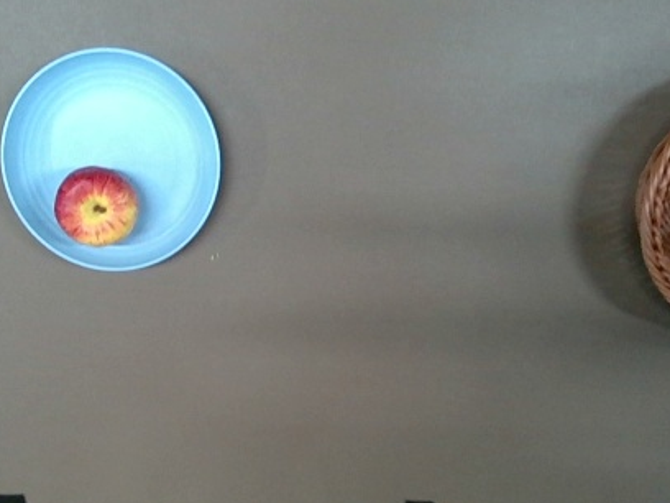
Estimate the distance between the camera and the blue plate near (104, 107). (in mm)
Answer:
587 mm
For a two-finger grasp, how wide is the blue plate near (104, 107)? (in mm)
Answer:
197 mm
How far are the apple near (96, 203) and the blue plate near (104, 107) from each other? (in mm)
Answer:
100 mm
Would the apple near (96, 203) make it through a 31 mm-wide passage?
Answer:
no
Find the distance between the apple near (96, 203) and the camera. (in mm)
Answer:
552 mm
